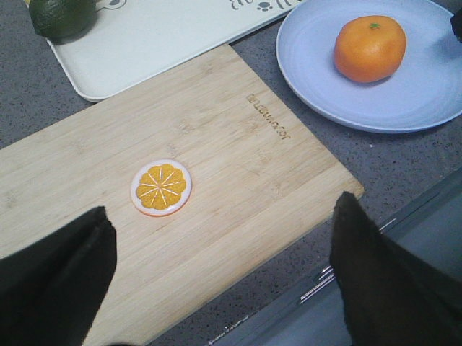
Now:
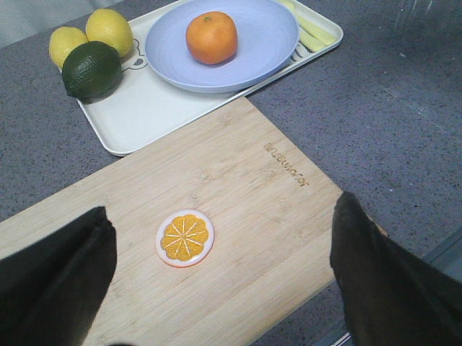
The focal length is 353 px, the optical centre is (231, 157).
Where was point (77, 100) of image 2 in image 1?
[47, 40]
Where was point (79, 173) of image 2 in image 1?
[50, 118]
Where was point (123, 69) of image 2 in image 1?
[98, 9]
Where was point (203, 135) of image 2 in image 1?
[183, 83]
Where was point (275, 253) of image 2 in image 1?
[253, 204]
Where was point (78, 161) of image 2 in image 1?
[48, 106]
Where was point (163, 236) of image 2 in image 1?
[139, 185]
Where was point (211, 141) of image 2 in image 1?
[192, 90]
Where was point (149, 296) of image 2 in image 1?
[123, 244]
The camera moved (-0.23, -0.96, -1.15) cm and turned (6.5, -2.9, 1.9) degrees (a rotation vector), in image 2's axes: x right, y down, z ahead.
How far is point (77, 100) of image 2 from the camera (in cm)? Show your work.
Match in image 1: (47, 40)
Lens distortion: small
Without the rotation = (47, 40) rotated by (-6.5, 2.9, -1.9) degrees = (71, 91)
Shift in y = 91 - 100 = -9 px, too small to triangulate
Depth: about 47.8 cm
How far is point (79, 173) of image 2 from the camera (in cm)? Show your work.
Match in image 1: (50, 118)
Lens distortion: small
Without the rotation = (50, 118) rotated by (-6.5, 2.9, -1.9) degrees = (72, 164)
Shift in y = 164 - 173 = -9 px, too small to triangulate
Depth: about 42.0 cm
